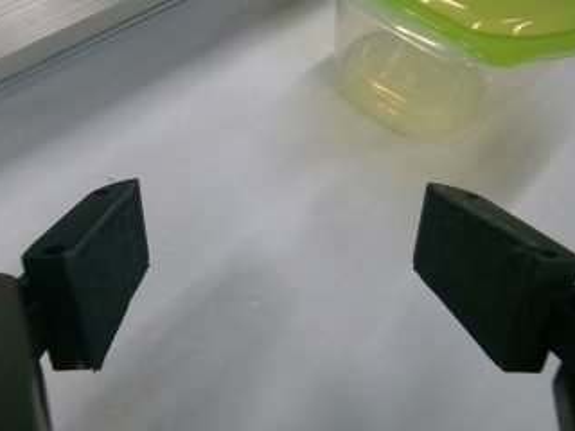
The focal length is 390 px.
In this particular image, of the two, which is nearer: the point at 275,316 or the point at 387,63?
the point at 275,316

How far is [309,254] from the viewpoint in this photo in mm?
147

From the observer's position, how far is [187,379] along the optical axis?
0.398 ft

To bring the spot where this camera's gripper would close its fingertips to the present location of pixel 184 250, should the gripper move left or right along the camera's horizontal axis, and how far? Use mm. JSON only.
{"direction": "left", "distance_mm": 39}

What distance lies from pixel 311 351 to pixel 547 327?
0.07 meters

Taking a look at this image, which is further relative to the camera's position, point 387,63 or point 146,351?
point 387,63

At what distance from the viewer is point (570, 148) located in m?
0.19

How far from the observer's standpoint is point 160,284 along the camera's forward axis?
0.13 metres

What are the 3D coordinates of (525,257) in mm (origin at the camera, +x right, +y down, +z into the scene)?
(43, 8, 75)

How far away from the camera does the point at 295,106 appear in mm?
179

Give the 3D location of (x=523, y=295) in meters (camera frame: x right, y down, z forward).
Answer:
(0.044, 0.015, 0.076)

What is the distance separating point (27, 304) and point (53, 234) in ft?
0.05

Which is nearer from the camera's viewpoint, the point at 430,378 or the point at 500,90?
the point at 430,378

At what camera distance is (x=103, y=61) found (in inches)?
7.03

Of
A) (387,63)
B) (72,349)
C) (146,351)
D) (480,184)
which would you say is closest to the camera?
(72,349)

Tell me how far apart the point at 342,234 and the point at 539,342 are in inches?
3.16

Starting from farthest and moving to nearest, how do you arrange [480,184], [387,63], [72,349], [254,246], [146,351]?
[387,63] > [480,184] > [254,246] > [146,351] > [72,349]

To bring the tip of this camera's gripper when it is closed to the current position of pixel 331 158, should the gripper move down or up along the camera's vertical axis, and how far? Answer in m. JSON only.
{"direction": "up", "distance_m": 0.026}

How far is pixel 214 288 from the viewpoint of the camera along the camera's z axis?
0.447ft

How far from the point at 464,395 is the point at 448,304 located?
5.4 cm

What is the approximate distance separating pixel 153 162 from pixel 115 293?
0.09 metres

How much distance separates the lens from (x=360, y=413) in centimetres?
12.4

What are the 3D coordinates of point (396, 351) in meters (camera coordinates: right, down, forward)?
(0.036, 0.046, 0.134)

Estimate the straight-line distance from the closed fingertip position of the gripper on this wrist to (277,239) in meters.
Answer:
0.04

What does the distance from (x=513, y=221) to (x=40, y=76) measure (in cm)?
19.3

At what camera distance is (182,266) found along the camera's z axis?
5.44 inches

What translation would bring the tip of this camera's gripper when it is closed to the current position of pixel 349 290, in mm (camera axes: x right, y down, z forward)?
(21, 25, 30)
